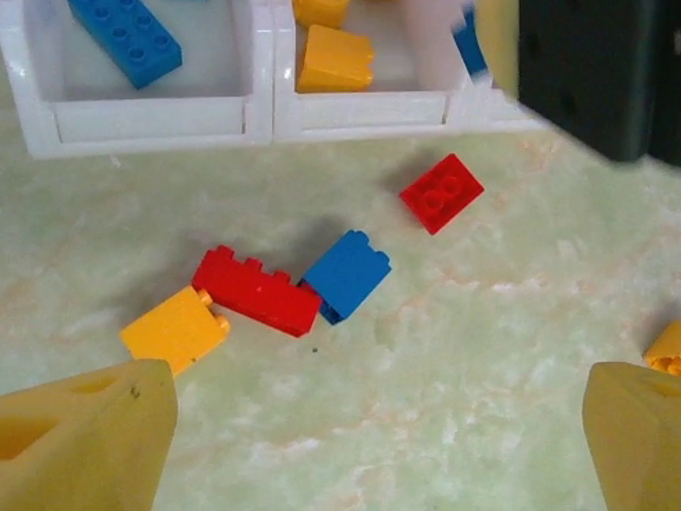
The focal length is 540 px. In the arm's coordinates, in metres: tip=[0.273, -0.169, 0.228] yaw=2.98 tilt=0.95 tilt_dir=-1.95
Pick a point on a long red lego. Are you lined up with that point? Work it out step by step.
Long red lego: pixel (259, 290)
Going straight down, the gripper lands at: (259, 395)
Error right in the image ≈ -0.008 m
Error up in the image ≈ 0.048 m
Image right, in the arm's axes = (cos(yaw), sin(yaw)) = (cos(2.98), sin(2.98)) = (-0.987, 0.161)
Image up, in the arm's axes = (-sin(yaw), cos(yaw)) = (-0.161, -0.987)
Move = error right × image right + error up × image up = -0.008 × (-0.987, 0.161) + 0.048 × (-0.161, -0.987) = (0.000, -0.049) m
Target = tip + move = (0.273, -0.169) + (0.000, -0.049) = (0.273, -0.218) m
Distance to move = √(0.000² + (-0.049)²) = 0.049 m
Lined up (within 0.02 m)? 0.049 ≥ 0.02, so no
